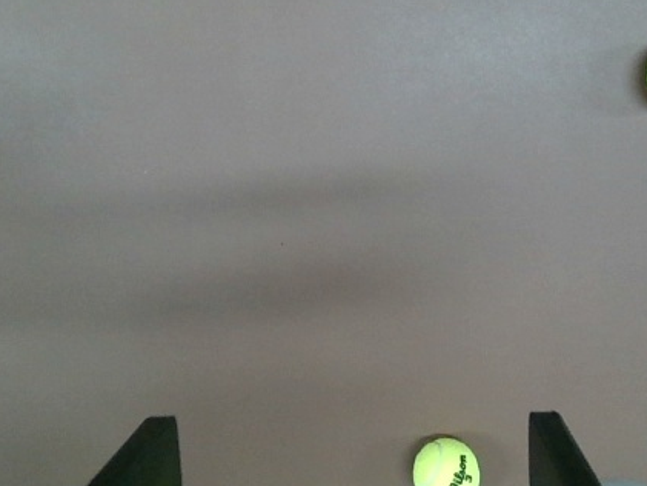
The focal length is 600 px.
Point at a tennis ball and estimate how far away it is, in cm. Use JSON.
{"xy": [447, 471], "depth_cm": 58.4}
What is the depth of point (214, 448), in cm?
64.7
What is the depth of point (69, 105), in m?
0.59
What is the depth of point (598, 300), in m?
0.61
